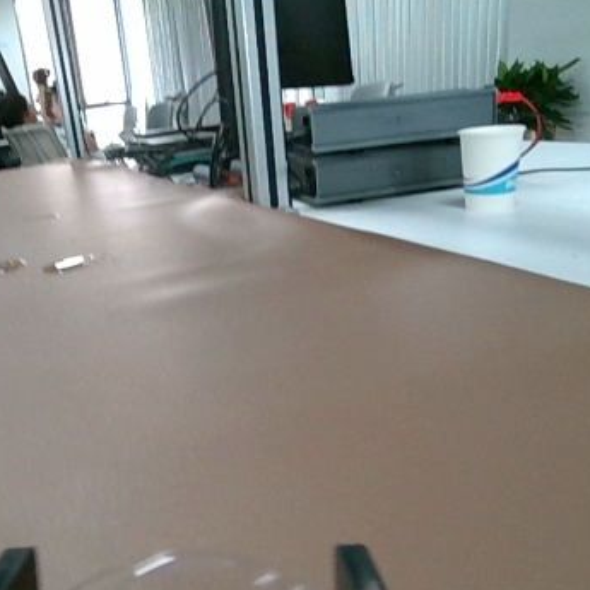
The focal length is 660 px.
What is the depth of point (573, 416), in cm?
27.4
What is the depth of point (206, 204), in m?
0.869
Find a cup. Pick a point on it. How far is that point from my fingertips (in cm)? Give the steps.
Where the fingertips would meet: at (187, 565), depth ≈ 16.4 cm
Cup: at (488, 146), depth ≈ 69.2 cm
Ahead = object depth - fingertip depth = 69.2 - 16.4 = 52.8 cm
Right of the fingertips ≈ 28.0 cm
Down from the fingertips ≈ -24.7 cm
Total distance = √(ahead² + right² + down²) = √(52.8² + 28.0² + (-24.7)²) = 64.7 cm
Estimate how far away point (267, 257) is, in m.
0.573
